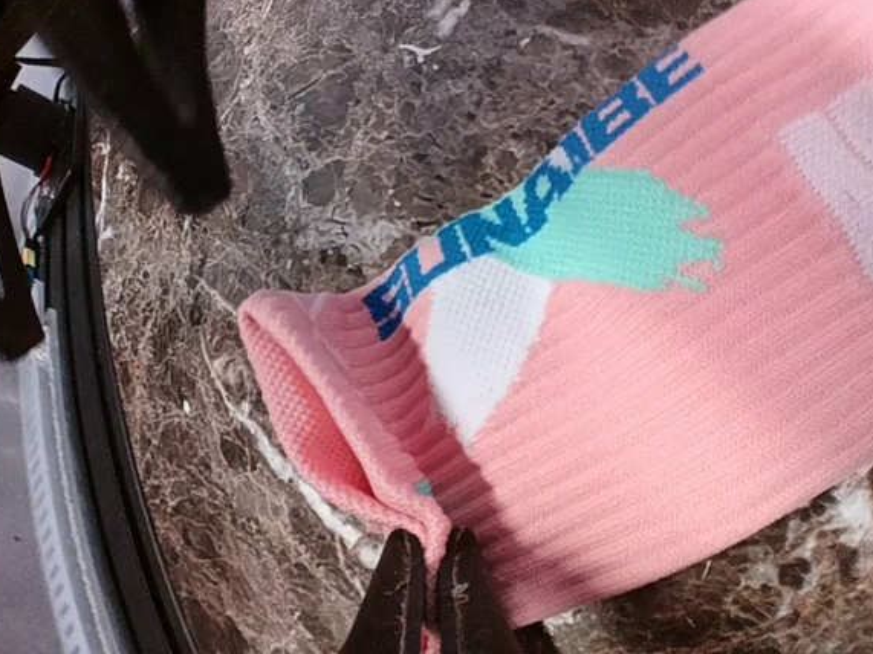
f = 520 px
Do I correct left or right to get aligned with the sock at <624, 364>?
right
what is distance of the sock at <624, 364> to the camera
around 8.2 cm
vertical offset of the sock at <624, 364> from the tool axis in the gripper frame?
up: 4.0 cm
